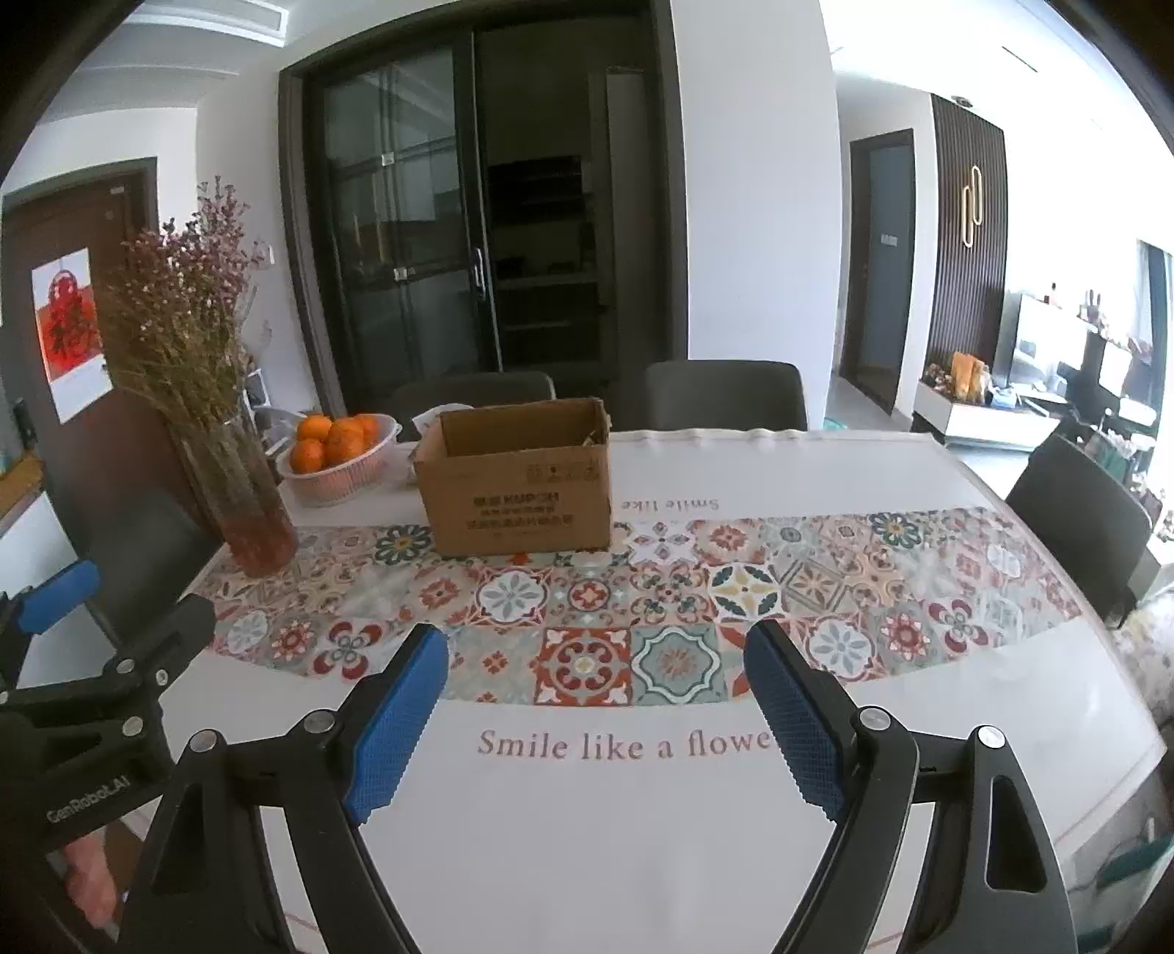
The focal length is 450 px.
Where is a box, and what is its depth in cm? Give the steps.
Pixel: (515, 478)
Edges: (418, 483), (609, 472)
Size in pixels = √((609 − 418)² + (483 − 472)²) = 191 px
Actual size ≈ 22.8 cm
Distance from the camera = focal length × actual size / size in pixels = 450 × 22.8 / 191 = 53.7 cm
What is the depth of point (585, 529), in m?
0.57
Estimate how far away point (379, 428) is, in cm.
85.3
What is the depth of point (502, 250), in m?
1.65
